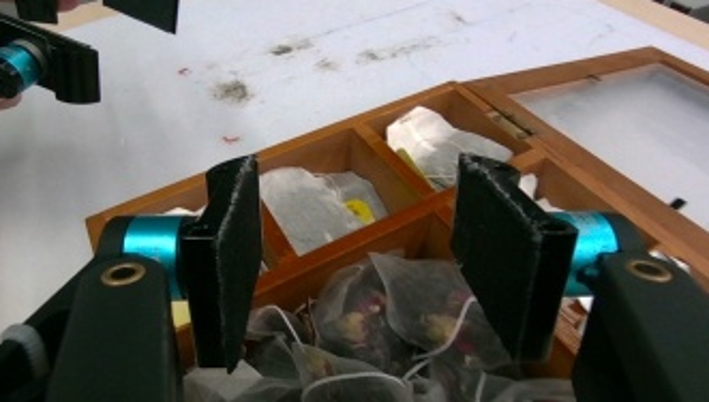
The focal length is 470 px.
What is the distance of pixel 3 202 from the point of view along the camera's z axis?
25.7 centimetres

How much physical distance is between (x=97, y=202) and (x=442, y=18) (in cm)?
31.6

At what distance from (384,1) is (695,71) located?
0.248m

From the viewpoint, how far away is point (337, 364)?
14.4 cm

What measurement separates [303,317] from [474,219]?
0.298 feet

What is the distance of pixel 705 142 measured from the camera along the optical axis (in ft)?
0.998

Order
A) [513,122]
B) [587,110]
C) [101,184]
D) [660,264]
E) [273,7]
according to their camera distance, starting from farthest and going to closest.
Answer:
[273,7], [587,110], [101,184], [513,122], [660,264]

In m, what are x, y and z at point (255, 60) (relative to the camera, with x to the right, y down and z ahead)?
(-0.078, -0.110, 0.364)

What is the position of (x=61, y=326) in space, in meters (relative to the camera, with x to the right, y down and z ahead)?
(-0.045, 0.019, 0.068)

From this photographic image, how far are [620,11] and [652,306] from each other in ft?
1.470

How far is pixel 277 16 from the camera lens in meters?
0.417

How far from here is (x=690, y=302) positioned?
6.6 centimetres

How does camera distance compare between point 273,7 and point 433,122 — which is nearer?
point 433,122

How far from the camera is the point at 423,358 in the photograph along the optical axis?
0.521ft

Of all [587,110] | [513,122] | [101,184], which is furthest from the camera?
[587,110]

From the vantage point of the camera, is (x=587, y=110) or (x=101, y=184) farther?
(x=587, y=110)

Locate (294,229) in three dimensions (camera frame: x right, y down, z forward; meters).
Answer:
(-0.026, 0.012, 0.199)

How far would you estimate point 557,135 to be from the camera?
9.01 inches

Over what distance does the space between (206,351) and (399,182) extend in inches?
5.36

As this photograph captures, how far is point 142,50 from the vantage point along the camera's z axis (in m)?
0.376

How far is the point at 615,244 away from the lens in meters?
0.081

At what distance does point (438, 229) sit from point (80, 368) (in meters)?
0.152

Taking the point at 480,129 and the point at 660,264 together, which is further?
the point at 480,129
